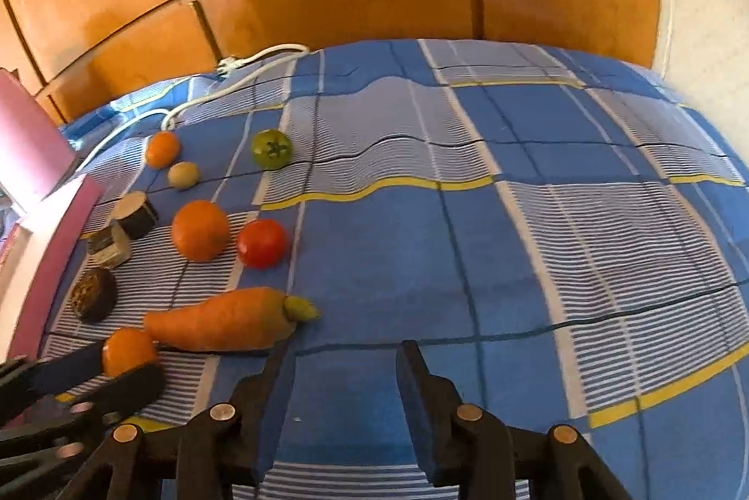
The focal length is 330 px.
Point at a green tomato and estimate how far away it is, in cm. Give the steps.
Pixel: (271, 147)
Endpoints: (253, 155), (292, 142)
Apparent size = √((292 - 253)² + (155 - 142)²) = 41 px
Real size ≈ 3.2 cm
Depth = focal length · real size / apparent size = 330 · 3.2 / 41 = 25.8 cm
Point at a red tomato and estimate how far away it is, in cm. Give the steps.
Pixel: (263, 242)
Endpoints: (236, 243), (287, 243)
Apparent size = 287 - 236 = 51 px
Real size ≈ 2.9 cm
Depth = focal length · real size / apparent size = 330 · 2.9 / 51 = 18.8 cm
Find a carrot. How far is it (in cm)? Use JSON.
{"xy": [248, 318], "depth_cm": 14.2}
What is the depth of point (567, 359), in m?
0.118
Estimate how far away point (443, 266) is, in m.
0.168
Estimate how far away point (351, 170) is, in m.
0.232
